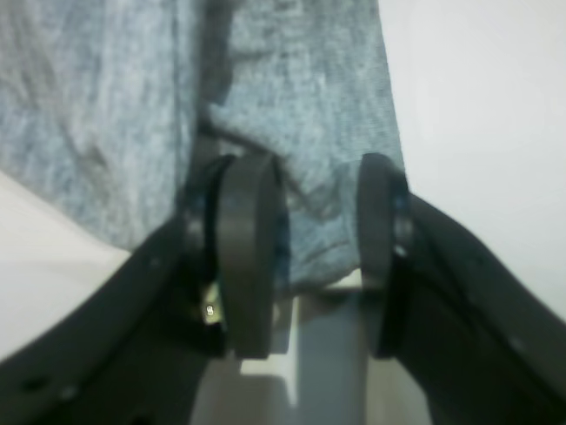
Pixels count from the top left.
What's the distance to the spot at pixel <329, 89> from the camera position in mm? 112 millimeters or so.
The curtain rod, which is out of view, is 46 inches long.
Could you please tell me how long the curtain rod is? The curtain rod is 46 inches long.
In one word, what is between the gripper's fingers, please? Fabric
From this vantage point, how far off is the spot at pixel <544, 43> in mm? Depth: 118 millimeters.
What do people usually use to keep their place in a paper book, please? A bookmark
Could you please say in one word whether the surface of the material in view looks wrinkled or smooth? Wrinkled
What's the range from the camera to the cloth at <44, 34> in mm? Maybe 110 millimeters.
Need depth of the spot at pixel <123, 229> from the camera. Answer in mm. The camera is 118 millimeters from the spot at pixel <123, 229>.
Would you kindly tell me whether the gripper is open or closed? The gripper's fingers are open, with a gap between them.
